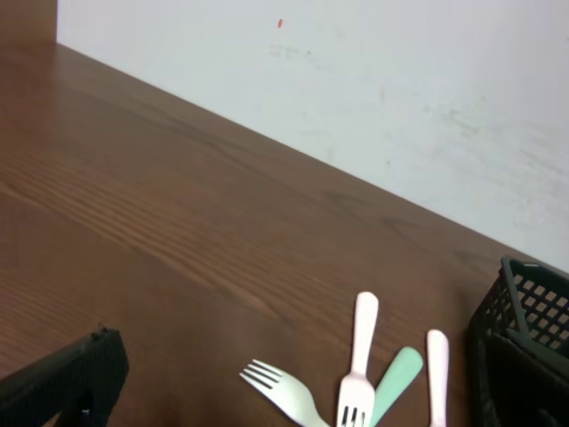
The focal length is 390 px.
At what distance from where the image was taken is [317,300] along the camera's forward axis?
36.7 centimetres

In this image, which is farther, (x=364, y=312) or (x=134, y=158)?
(x=134, y=158)

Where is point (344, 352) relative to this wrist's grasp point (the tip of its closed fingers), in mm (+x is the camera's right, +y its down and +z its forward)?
(48, 85, 231)

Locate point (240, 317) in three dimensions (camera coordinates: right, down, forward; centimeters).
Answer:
(-3.6, 8.6, 32.0)

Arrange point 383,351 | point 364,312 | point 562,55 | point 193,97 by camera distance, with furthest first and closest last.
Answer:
1. point 193,97
2. point 562,55
3. point 364,312
4. point 383,351

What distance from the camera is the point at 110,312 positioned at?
0.284 metres

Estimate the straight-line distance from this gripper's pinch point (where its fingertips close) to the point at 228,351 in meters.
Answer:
0.212

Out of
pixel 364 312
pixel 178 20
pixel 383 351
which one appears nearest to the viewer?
pixel 383 351

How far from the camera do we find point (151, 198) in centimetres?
40.7

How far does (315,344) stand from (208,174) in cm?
25.4

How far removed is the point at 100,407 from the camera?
8.9 cm

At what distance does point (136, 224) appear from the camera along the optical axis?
36.9cm

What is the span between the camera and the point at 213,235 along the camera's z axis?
15.48 inches

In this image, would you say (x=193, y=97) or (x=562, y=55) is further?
(x=193, y=97)

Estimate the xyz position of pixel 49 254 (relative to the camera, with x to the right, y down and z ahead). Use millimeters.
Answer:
(-184, 32, 308)

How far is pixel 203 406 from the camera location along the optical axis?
0.826ft

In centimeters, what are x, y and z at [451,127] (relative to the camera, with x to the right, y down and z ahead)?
(23.6, -12.2, 53.3)

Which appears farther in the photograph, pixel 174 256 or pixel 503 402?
pixel 174 256

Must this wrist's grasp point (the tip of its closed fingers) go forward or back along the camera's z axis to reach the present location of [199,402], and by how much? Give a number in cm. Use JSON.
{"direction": "forward", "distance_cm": 15.7}

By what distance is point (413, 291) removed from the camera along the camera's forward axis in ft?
1.408

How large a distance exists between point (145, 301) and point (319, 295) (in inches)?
6.26

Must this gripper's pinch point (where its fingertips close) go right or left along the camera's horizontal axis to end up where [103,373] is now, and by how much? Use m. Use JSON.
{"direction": "left", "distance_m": 0.045}

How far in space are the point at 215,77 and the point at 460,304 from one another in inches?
18.79

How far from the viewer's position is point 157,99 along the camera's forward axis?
613mm

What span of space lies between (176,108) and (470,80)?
427mm

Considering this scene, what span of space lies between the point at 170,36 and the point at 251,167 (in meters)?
0.253

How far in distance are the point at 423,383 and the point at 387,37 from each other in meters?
0.420
